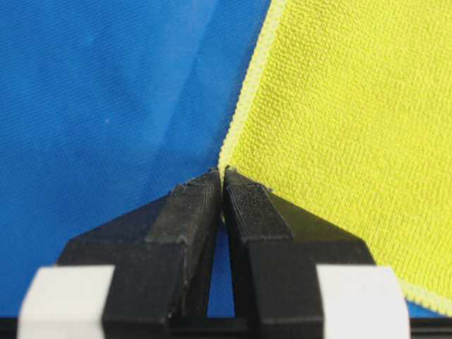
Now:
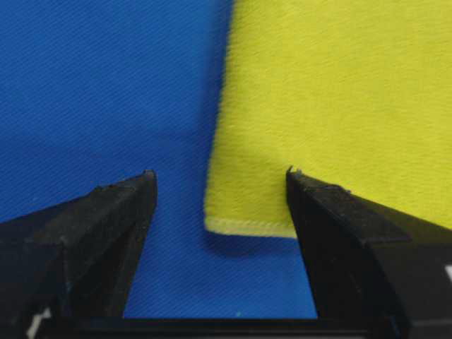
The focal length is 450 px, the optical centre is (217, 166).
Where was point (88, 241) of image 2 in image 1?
on the gripper
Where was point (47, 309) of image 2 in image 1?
on the gripper
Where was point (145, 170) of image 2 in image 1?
moved
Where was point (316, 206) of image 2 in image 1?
on the gripper
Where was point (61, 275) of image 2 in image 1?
on the gripper
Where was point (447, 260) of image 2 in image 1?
on the gripper
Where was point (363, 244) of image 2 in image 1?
on the gripper
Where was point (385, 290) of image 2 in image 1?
on the gripper
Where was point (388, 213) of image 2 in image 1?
on the gripper
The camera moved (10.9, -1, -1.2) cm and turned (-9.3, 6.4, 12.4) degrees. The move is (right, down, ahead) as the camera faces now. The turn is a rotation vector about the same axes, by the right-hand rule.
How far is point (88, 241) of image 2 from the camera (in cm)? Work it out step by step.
In image 1: it moves with the camera, so can't triangulate
Depth ≈ 10.3 cm
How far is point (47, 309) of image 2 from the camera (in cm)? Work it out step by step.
In image 1: it moves with the camera, so can't triangulate
Depth ≈ 8.7 cm
